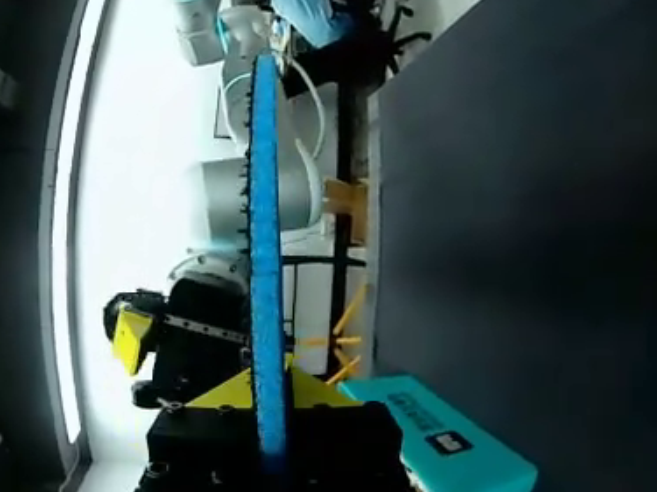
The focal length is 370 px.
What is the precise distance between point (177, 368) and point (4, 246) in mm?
3260

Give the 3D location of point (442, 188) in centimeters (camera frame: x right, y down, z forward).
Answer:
(21.3, -10.4, 66.0)

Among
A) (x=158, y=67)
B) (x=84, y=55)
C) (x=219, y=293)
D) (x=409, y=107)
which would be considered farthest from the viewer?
(x=158, y=67)

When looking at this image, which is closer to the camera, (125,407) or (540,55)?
(540,55)

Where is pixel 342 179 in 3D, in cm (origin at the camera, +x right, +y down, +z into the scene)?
(13.3, -60.2, 333.5)

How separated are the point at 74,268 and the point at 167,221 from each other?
1000mm

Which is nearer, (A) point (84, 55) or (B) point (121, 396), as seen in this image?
(A) point (84, 55)

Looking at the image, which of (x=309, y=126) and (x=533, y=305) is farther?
(x=309, y=126)

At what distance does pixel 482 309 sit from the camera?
0.54m

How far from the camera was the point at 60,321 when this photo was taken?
7.873ft

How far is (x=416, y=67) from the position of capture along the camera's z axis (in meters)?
0.72

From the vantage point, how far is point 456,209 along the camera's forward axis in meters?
0.62

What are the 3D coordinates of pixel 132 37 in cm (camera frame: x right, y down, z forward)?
(-181.9, -200.6, 276.3)

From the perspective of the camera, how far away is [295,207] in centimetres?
42.4

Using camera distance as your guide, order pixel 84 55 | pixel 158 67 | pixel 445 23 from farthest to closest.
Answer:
pixel 158 67 > pixel 84 55 > pixel 445 23

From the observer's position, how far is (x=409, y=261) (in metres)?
0.78

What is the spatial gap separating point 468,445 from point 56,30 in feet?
12.60

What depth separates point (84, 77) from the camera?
2432 millimetres

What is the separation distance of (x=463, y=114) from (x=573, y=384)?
0.46m

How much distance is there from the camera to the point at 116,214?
9.281ft

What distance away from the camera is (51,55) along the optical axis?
223.8 centimetres

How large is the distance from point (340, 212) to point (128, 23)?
2.77 meters

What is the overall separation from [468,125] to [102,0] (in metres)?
3.57
